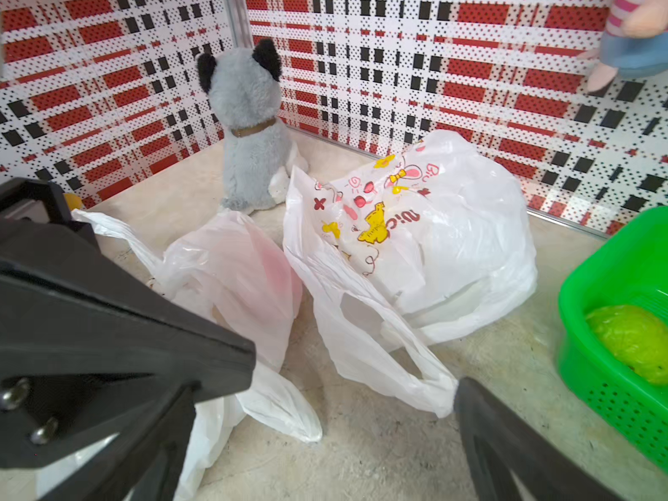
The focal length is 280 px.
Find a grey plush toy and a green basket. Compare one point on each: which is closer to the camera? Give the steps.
Grey plush toy: at (240, 85), depth ≈ 41.7 cm
Green basket: at (645, 410), depth ≈ 21.7 cm
Depths: 21.7 < 41.7
Closer to the camera: green basket
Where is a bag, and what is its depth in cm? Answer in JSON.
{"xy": [408, 246], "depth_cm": 34.0}
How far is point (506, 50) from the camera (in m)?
0.41
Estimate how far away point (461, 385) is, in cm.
9.0
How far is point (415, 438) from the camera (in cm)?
27.1
